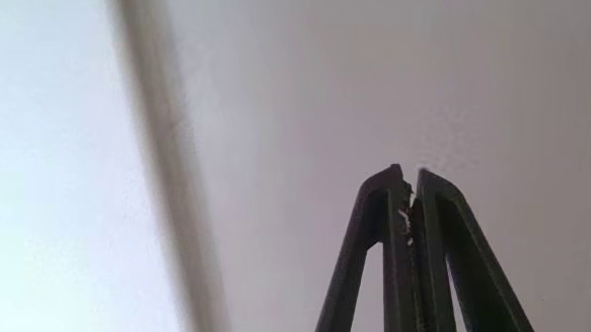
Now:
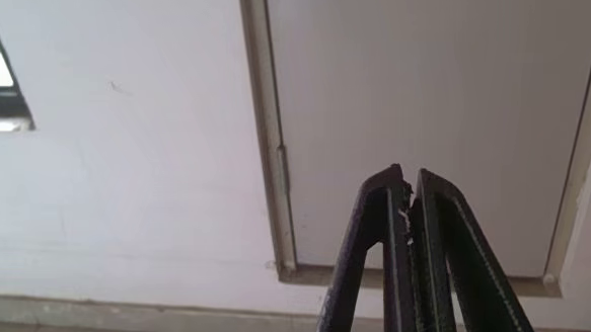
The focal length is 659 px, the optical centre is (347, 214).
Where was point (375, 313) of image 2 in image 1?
out of view
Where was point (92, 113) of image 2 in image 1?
out of view
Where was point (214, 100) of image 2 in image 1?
out of view
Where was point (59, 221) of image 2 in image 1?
out of view
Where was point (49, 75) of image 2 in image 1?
out of view
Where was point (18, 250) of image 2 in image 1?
out of view
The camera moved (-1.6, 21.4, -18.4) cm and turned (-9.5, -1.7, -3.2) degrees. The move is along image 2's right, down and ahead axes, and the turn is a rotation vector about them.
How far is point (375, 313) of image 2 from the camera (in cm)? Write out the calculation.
Same point in image 1: out of view, so can't triangulate
Estimated depth ≈ 141.4 cm
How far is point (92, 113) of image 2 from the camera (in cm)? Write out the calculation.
Same point in image 1: out of view, so can't triangulate
Estimated depth ≈ 113.5 cm
